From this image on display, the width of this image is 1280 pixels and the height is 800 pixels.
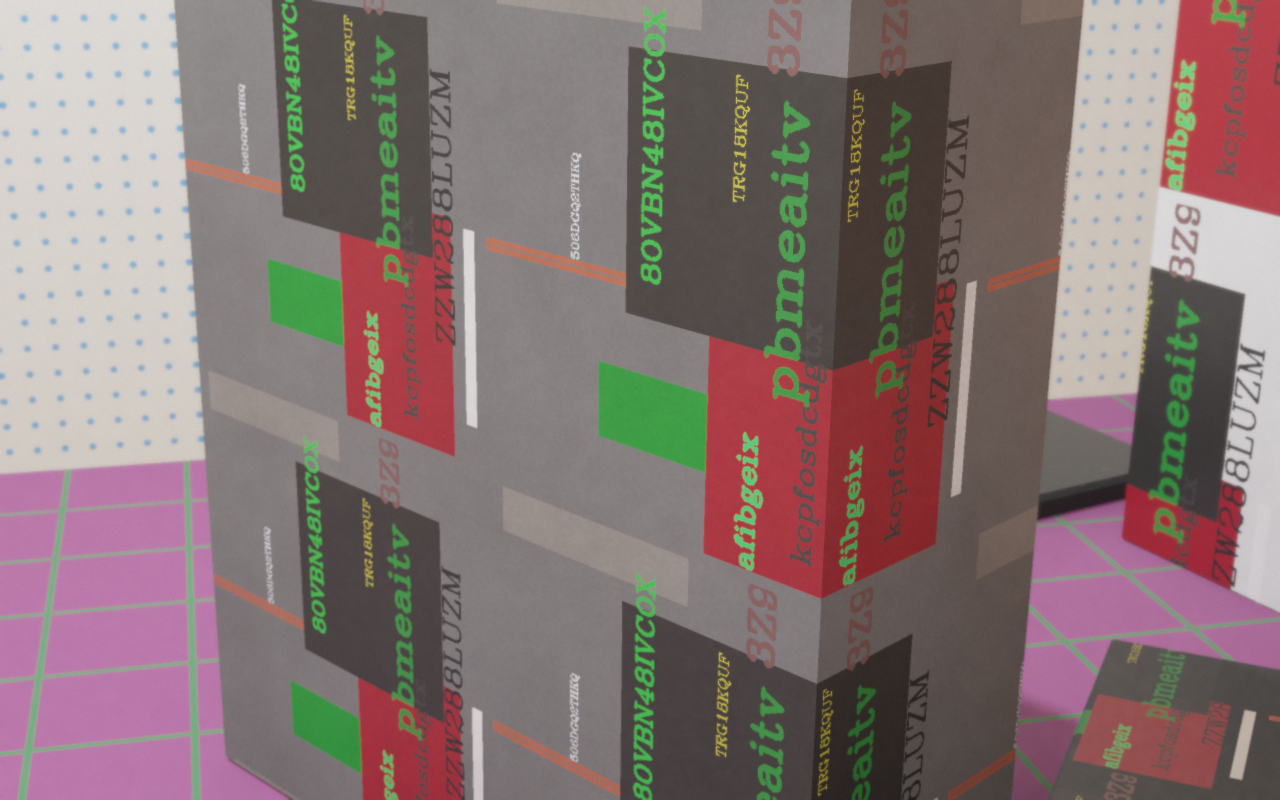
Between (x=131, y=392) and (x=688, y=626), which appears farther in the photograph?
(x=131, y=392)

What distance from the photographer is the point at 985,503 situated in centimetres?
30.4

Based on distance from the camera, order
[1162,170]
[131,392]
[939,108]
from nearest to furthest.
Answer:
1. [939,108]
2. [1162,170]
3. [131,392]

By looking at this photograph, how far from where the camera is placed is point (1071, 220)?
1.007 metres

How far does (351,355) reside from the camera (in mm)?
346

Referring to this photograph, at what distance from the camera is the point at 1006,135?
0.282 m

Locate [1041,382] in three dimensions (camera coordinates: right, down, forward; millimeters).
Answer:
(69, -3, 308)

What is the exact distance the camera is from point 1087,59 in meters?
0.979

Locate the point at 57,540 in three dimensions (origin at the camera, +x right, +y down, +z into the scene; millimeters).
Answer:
(-173, 42, 535)

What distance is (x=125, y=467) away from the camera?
1.945ft

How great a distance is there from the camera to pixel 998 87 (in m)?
0.277

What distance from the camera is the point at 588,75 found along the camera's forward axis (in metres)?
0.284

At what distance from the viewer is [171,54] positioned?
0.862m

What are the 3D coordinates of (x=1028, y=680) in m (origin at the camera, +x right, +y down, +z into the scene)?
(0.099, 0.071, 0.459)

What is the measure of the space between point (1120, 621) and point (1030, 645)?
3.2cm

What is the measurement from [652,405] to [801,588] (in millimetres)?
39

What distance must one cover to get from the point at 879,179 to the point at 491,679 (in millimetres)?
131

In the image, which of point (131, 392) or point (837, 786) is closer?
point (837, 786)

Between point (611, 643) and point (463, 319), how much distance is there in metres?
0.063

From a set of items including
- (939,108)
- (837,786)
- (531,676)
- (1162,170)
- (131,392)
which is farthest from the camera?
(131,392)

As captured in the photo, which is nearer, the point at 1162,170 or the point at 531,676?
the point at 531,676

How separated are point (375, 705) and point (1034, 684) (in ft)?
0.585
